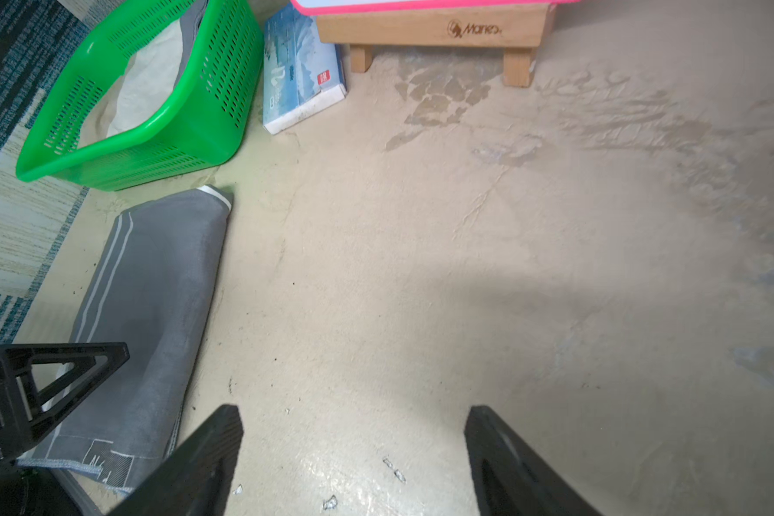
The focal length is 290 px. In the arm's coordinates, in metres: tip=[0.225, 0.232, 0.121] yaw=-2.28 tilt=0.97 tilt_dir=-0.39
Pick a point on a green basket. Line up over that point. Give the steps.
Green basket: at (188, 138)
Where the gripper would land: (425, 416)
Offset right in the picture ≈ -0.209 m
Offset up in the picture ≈ 0.241 m
Picture right, in the arm's axes = (cos(yaw), sin(yaw)) = (cos(-2.28), sin(-2.28)) = (-0.651, -0.759)
Picture up, in the arm's axes = (-sin(yaw), cos(yaw)) = (0.759, -0.651)
Move = offset right * picture right + offset up * picture up = -0.209 * (-0.651, -0.759) + 0.241 * (0.759, -0.651) = (0.319, 0.002) m
Goal = tip + move = (0.225, 0.232) + (0.319, 0.002) = (0.544, 0.234) m
Length of the move = sqrt(0.319^2 + 0.002^2) = 0.319 m
Already lined up (within 0.02 m)? 0.319 >= 0.02, so no
